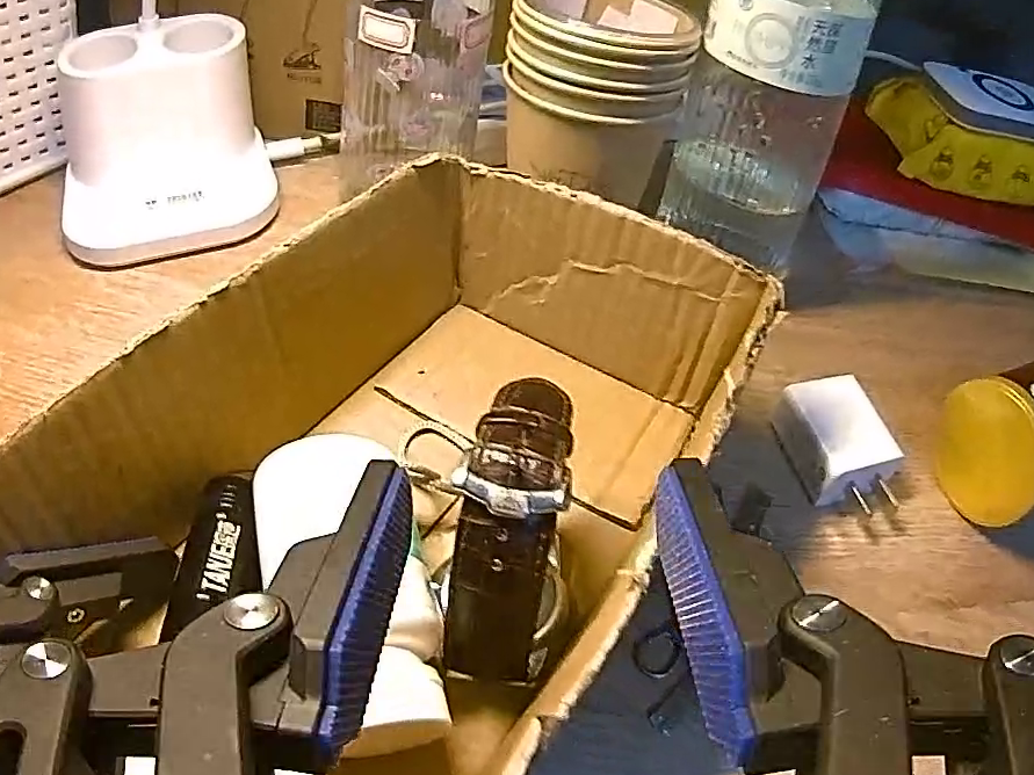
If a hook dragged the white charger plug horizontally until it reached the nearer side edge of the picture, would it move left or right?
Right
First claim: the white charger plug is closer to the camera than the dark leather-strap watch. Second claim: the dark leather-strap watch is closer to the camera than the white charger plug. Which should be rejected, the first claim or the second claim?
The first claim
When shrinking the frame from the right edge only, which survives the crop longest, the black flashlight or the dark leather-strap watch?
The black flashlight
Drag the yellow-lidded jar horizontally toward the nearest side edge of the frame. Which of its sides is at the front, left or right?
Right
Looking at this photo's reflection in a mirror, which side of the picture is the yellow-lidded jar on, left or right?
Left
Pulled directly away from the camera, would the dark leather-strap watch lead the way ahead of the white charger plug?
No
